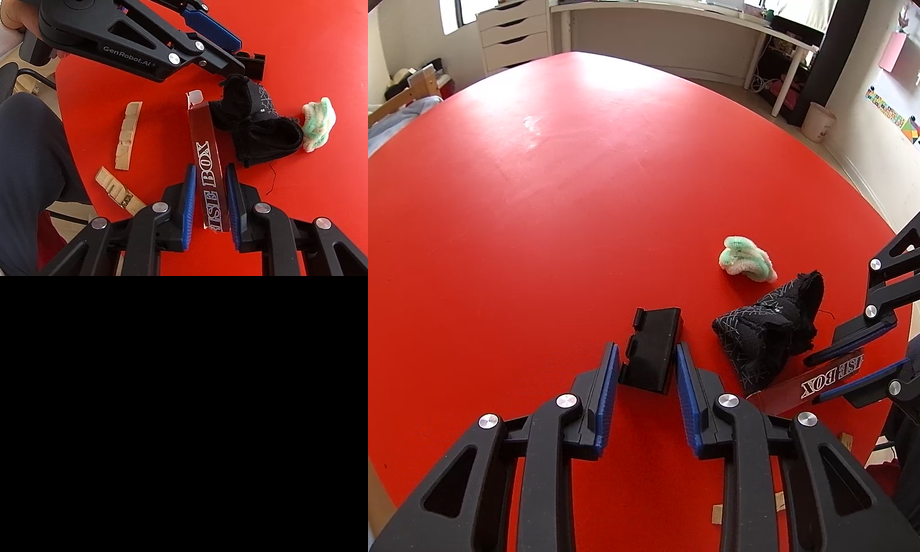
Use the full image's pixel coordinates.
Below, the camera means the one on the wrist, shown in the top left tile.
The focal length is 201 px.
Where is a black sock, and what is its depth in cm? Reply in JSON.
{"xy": [258, 125], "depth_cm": 10.8}
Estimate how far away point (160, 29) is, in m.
0.10
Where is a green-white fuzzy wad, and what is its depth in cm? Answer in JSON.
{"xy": [320, 121], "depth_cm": 11.7}
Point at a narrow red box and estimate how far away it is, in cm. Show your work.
Location: (209, 170)
Edges: (196, 167), (220, 164)
Span in pixels = √((220 - 196)² + (167 - 164)²) = 24 px
True span ≈ 1.4 cm
Depth = focal length · true span / span in pixels = 201 · 1.4 / 24 = 11.7 cm
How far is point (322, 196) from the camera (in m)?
0.11
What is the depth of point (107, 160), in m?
0.15
